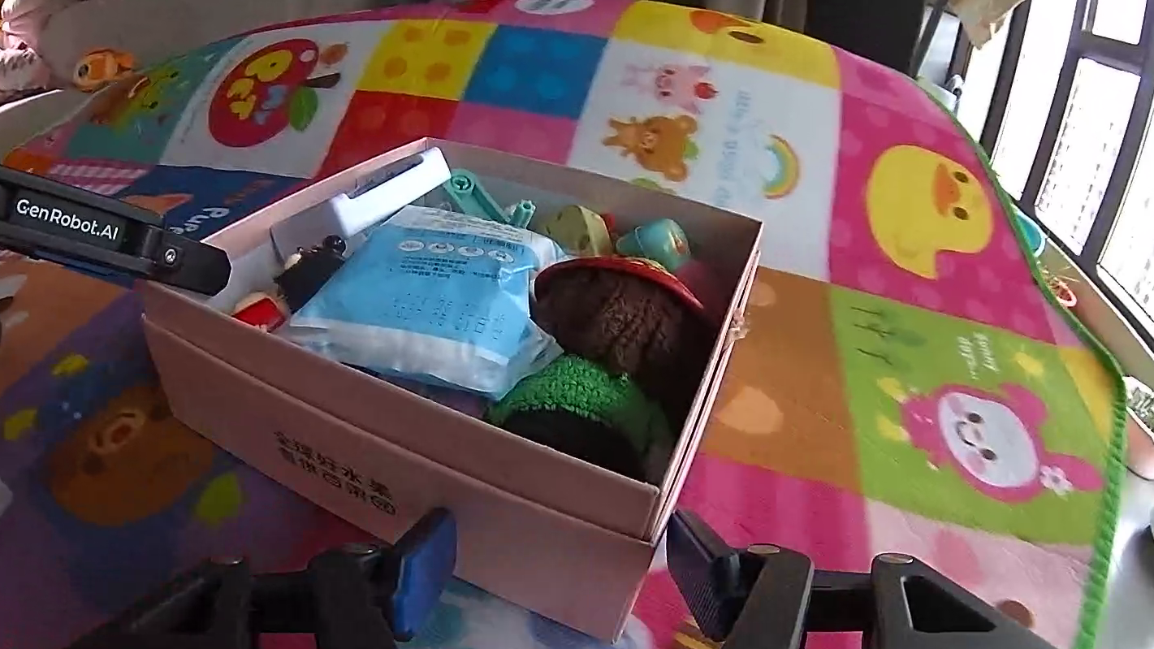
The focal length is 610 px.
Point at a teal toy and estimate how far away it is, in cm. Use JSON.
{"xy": [664, 243], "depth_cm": 27.3}
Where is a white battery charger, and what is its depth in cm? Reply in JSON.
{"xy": [388, 194], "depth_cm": 24.8}
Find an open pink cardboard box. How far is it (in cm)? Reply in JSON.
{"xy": [469, 478], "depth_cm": 13.8}
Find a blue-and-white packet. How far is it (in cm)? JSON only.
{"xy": [437, 300], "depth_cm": 19.6}
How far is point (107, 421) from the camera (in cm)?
21.1
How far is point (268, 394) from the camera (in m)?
0.157
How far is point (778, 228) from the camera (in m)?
0.403
